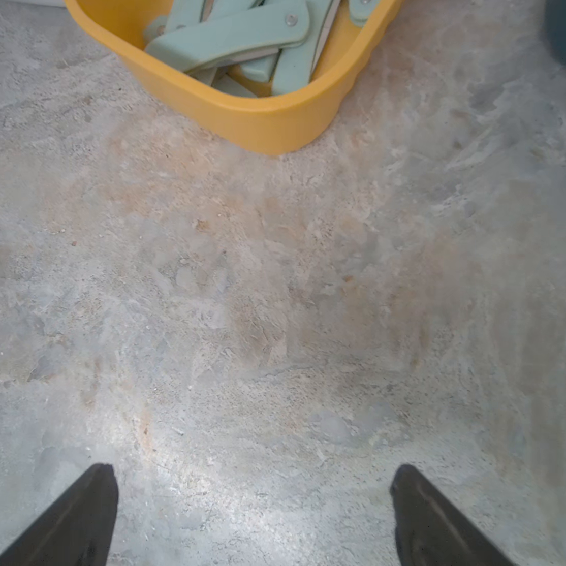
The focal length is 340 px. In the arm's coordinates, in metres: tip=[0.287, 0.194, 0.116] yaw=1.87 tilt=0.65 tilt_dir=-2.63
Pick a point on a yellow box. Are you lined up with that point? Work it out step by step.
Yellow box: pixel (252, 114)
Spot straight below the gripper: (281, 410)
Gap right in the picture ≈ -0.007 m
Gap up in the picture ≈ 0.128 m
Picture right, in the arm's axes = (cos(yaw), sin(yaw)) = (cos(1.87), sin(1.87)) = (-0.295, 0.956)
Picture up, in the arm's axes = (-sin(yaw), cos(yaw)) = (-0.956, -0.295)
Move = gap right × picture right + gap up × picture up = -0.007 × (-0.295, 0.956) + 0.128 × (-0.956, -0.295) = (-0.120, -0.044) m
Goal = tip + move = (0.287, 0.194) + (-0.120, -0.044) = (0.167, 0.150) m
Length of the move = √((-0.120)² + (-0.044)²) = 0.128 m
Lined up (within 0.02 m)? 0.128 ≥ 0.02, so no
